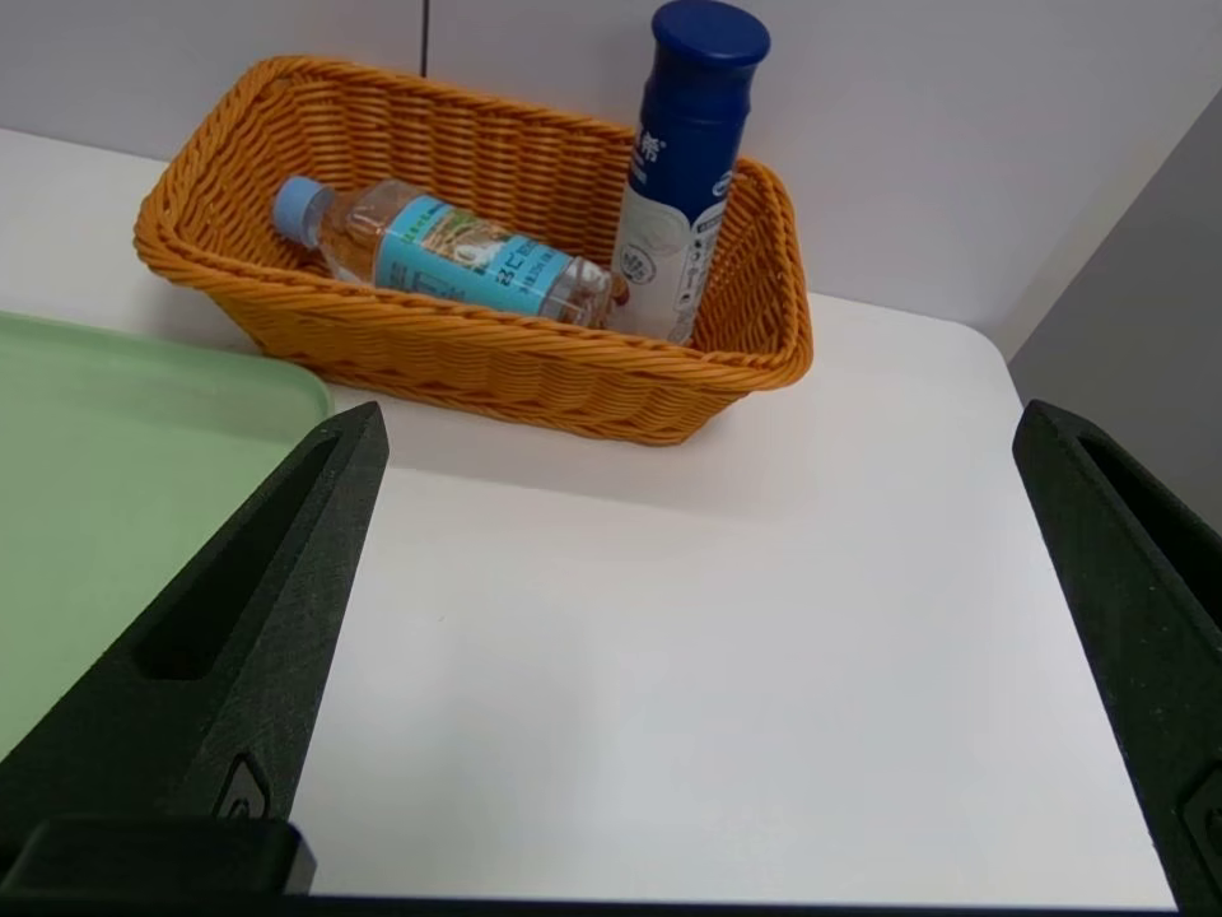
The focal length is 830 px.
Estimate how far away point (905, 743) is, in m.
0.350
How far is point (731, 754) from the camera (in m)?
0.330
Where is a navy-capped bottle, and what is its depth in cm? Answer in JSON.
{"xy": [713, 42], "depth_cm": 32.5}
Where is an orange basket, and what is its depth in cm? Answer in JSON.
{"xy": [350, 125], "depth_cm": 46.0}
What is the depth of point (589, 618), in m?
0.356
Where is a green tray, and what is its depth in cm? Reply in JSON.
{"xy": [40, 454], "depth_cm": 34.8}
